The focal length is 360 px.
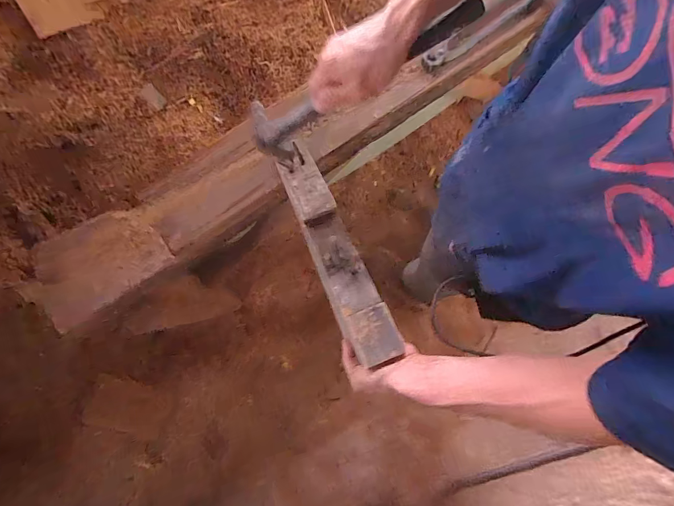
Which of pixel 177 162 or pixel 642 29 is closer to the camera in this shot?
pixel 642 29

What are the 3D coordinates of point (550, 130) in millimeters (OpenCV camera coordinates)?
(184, -105, 310)

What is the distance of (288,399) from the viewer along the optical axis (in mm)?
1214

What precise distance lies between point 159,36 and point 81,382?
1.08 meters

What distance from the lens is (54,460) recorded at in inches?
44.04

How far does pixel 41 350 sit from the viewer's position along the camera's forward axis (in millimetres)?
1143

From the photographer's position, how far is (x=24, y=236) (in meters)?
0.87

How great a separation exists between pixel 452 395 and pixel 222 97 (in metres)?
0.84

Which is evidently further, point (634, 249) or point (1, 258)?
point (1, 258)

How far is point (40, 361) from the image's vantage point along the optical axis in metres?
1.15

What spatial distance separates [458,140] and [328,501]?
4.246 feet

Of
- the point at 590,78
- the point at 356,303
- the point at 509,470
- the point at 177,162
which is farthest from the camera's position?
the point at 509,470

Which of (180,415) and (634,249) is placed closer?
(634,249)

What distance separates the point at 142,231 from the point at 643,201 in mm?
632

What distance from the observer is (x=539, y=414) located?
33.9 cm

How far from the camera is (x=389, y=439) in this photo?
1.18m

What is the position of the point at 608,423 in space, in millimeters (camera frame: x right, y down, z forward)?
(234, 147, 311)

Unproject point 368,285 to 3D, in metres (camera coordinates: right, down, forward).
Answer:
(0.042, 0.044, 0.480)

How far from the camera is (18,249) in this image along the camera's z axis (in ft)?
2.88

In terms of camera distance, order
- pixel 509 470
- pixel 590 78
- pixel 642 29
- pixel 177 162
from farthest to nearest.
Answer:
pixel 509 470 > pixel 177 162 > pixel 590 78 > pixel 642 29

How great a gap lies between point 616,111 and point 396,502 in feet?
4.19

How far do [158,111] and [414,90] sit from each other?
0.61 metres

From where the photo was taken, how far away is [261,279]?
1181 mm
